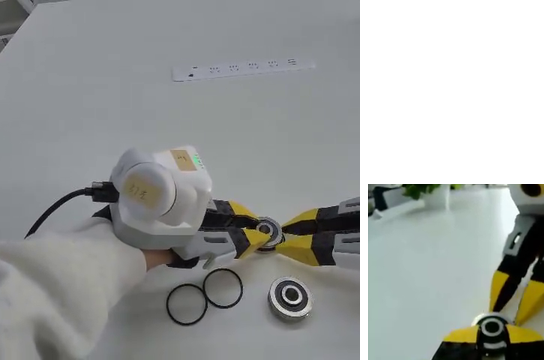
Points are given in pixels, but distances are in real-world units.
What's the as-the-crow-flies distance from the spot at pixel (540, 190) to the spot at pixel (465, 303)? 15.1cm or so.
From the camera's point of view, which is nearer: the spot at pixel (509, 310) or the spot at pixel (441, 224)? The spot at pixel (509, 310) is nearer.
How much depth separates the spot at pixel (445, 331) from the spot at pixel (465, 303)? Depth difference is 2.9cm.
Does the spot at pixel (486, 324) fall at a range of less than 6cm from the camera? Nope
